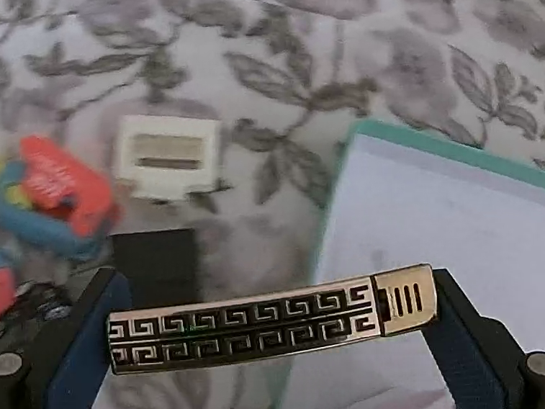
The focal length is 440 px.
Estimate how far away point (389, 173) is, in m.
0.244
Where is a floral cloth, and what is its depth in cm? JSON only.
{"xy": [128, 9], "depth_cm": 28.7}
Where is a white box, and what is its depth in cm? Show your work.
Pixel: (168, 157)
Opposite edges: (114, 156), (221, 161)
Apparent span = √((221 − 114)² + (161 − 156)²) = 107 px
Physical span ≈ 5.6 cm
Distance = focal length × physical span ÷ apparent span = 440 × 5.6 ÷ 107 = 23.0 cm
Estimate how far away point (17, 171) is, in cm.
21.7
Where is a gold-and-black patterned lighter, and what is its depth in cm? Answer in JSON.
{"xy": [272, 322], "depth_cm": 9.3}
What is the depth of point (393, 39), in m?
0.286
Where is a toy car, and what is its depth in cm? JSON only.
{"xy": [16, 322], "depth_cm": 17.0}
